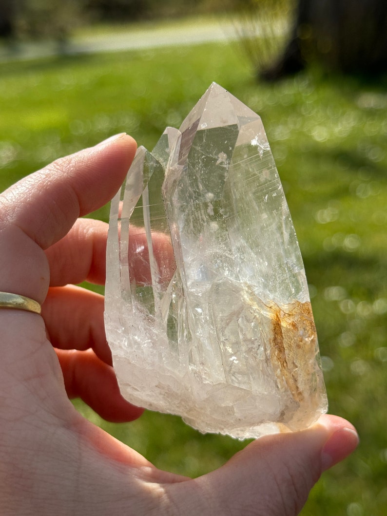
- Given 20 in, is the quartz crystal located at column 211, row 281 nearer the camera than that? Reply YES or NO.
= YES
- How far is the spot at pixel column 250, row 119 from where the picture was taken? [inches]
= 9.1
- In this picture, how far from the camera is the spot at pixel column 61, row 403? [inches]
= 8.8
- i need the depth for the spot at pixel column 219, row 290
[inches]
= 9.0
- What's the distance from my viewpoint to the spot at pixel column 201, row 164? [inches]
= 9.0
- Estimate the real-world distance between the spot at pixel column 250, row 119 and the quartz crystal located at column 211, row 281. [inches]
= 1.7
